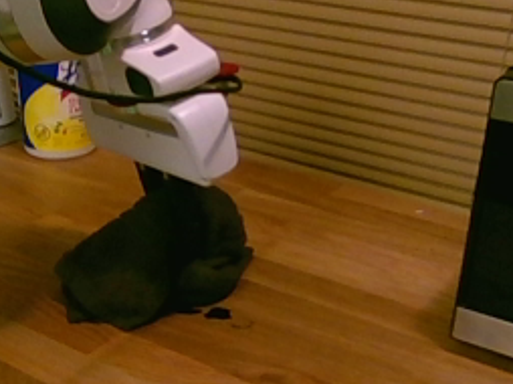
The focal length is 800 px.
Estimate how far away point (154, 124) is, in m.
0.679
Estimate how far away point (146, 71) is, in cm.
62.0
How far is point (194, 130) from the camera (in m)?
0.628
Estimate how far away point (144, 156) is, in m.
0.718
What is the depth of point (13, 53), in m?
0.573
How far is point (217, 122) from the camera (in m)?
0.637
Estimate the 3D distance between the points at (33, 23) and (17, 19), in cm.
1.2
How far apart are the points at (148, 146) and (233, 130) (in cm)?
9.1
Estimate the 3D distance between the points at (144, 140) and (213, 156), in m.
0.089
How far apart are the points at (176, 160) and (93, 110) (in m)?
0.131
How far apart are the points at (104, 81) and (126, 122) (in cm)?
6.3
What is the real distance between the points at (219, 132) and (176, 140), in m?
0.039
